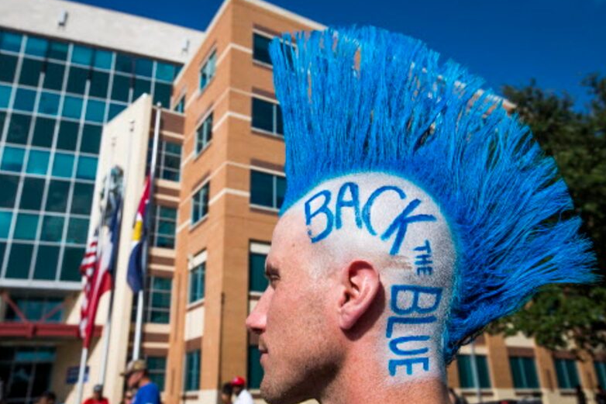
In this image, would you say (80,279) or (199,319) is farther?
(80,279)

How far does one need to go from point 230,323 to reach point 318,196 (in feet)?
55.5

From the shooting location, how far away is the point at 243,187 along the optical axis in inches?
773

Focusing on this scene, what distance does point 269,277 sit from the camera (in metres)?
1.46

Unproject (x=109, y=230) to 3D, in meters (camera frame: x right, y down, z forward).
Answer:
(-7.44, 1.10, 18.63)

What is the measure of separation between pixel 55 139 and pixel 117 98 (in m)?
4.72

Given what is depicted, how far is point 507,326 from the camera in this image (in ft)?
46.0

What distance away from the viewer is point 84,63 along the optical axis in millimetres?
31826

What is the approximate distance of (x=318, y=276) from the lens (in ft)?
4.34

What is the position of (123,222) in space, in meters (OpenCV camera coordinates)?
(-9.03, 1.01, 24.39)

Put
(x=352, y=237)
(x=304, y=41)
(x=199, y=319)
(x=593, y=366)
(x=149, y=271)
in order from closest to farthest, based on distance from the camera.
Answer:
(x=352, y=237) < (x=304, y=41) < (x=199, y=319) < (x=149, y=271) < (x=593, y=366)

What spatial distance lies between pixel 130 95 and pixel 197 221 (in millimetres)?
14451

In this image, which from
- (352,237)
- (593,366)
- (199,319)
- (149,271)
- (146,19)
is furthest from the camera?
(146,19)

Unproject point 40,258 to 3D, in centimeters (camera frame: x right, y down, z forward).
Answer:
(-1435, 309, 2643)

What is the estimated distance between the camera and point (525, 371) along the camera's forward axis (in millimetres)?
25264

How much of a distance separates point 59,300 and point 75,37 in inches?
681

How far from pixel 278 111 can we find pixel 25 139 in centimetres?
1693

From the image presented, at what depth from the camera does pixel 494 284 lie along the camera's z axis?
146 cm

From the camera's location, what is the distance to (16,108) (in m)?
29.4

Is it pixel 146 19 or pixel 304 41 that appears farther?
pixel 146 19

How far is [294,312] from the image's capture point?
1.32 meters

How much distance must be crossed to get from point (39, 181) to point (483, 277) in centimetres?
3113

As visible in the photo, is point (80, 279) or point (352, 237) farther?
point (80, 279)
